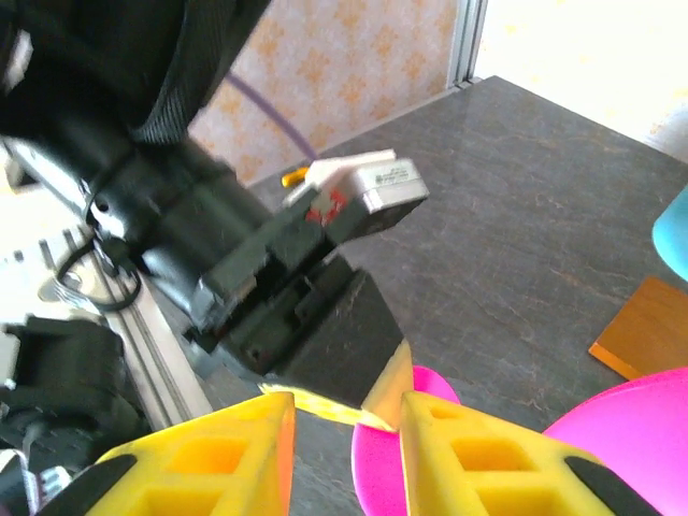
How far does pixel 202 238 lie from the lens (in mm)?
156

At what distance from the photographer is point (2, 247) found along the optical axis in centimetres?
52.3

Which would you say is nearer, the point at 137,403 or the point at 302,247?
the point at 302,247

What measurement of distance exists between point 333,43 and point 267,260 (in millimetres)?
592

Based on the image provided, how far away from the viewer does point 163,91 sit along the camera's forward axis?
14.1 cm

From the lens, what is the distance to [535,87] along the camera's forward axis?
0.737 meters

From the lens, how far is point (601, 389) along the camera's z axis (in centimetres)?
39.0

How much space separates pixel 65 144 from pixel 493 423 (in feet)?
0.547

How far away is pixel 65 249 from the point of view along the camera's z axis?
534mm

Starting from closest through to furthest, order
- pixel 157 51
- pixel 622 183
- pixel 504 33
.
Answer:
1. pixel 157 51
2. pixel 622 183
3. pixel 504 33

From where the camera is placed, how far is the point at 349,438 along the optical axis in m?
0.371

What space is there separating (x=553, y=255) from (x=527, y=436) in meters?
0.479

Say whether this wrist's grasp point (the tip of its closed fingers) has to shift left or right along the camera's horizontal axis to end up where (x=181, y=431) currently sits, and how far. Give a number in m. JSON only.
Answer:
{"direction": "left", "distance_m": 0.029}

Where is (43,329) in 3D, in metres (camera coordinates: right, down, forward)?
(-0.209, 0.052, 0.286)

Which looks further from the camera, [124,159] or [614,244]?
[614,244]

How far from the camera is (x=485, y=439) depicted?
71 millimetres

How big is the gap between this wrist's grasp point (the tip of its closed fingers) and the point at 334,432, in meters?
0.307

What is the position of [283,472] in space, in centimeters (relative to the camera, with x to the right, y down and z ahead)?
(-1.2, 4.2, 8.0)

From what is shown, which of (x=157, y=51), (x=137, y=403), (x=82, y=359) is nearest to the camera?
(x=157, y=51)

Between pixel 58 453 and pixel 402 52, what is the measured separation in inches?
28.39

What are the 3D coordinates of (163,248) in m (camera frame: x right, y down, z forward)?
(-0.069, -0.002, 0.156)

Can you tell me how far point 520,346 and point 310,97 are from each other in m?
0.484

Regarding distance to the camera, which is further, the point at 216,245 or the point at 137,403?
the point at 137,403

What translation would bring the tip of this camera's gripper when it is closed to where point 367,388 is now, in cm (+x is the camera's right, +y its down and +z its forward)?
(0.7, 1.5, 6.5)

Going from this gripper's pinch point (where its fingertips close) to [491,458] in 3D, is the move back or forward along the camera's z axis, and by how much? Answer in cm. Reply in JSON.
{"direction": "back", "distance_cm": 2.0}

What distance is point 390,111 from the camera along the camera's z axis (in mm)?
798
